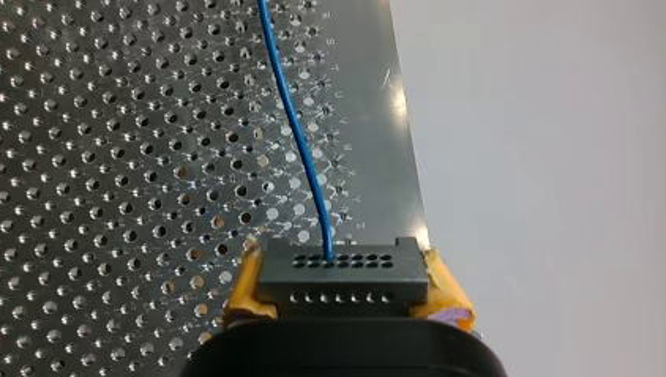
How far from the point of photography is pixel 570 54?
39.6 cm

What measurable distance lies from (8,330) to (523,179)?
395 mm

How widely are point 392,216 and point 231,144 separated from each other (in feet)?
0.42

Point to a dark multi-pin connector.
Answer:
(343, 267)

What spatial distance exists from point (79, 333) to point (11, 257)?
0.07m

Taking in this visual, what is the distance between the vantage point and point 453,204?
37.6 cm

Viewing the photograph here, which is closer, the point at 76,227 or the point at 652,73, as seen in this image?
the point at 76,227

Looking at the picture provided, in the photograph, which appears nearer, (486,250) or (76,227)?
(76,227)

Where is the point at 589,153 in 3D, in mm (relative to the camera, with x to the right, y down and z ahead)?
(210, -28, 391)

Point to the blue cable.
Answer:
[302, 141]

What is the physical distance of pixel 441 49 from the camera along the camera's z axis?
15.18 inches

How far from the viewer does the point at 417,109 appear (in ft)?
1.24

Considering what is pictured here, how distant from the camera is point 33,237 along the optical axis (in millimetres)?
330

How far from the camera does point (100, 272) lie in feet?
1.09

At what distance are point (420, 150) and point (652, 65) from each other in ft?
0.70

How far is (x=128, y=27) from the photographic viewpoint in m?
0.35

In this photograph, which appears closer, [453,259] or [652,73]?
[453,259]

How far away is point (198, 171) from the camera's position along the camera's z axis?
342 millimetres

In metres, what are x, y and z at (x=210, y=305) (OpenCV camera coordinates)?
(-0.087, 0.083, 0.336)
